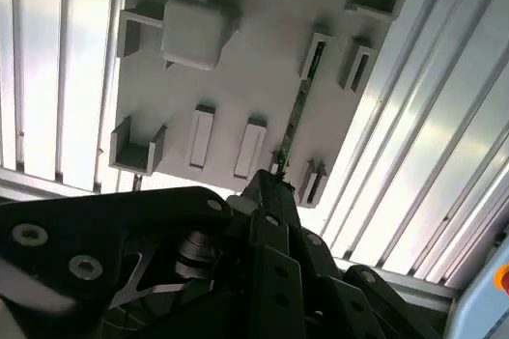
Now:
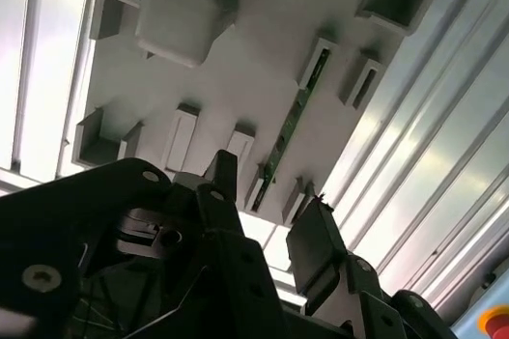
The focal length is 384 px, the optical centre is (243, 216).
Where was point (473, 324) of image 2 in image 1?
[489, 281]
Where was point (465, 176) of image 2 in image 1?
[466, 141]
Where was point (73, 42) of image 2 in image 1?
[101, 62]
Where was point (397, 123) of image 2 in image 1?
[395, 99]
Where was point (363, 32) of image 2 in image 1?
[354, 22]
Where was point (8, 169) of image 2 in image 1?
[52, 180]
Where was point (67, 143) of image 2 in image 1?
[101, 151]
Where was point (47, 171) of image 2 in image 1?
[86, 179]
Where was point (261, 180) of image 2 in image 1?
[276, 165]
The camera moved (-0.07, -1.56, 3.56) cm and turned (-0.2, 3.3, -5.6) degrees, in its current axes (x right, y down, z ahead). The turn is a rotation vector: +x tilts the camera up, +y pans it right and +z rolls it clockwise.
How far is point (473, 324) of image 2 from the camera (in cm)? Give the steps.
In image 1: (489, 281)
Lens distortion: small
Corrected for the turn = (489, 281) rotated by (0.2, -3.3, 5.6) degrees = (452, 299)
Parallax in y = 299 − 324 = -25 px
Pixels from centre = 299 − 216 = 83 px
Depth = (focal length × move down − pixels from centre × move ahead) ÷ parallax = (384 × (-1.56) − 83 × 3.56) ÷ (-25) = (-599.04 − 295.48) ÷ (-25) = -894.52 ÷ (-25) = 35.8 cm
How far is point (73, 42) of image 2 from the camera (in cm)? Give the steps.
In image 1: (101, 62)
Lens distortion: small
Corrected for the turn = (101, 62) rotated by (0.2, -3.3, 5.6) degrees = (91, 42)
Parallax in x = 91 − 73 = 18 px
Pixels from centre = 91 − 243 = -152 px
Depth = (focal length × move right − pixels from centre × move ahead) ÷ parallax = (384 × (-0.07) − (-152) × 3.56) ÷ 18 = (-26.88 − (-541.12)) ÷ 18 = 514.24 ÷ 18 = 28.6 cm
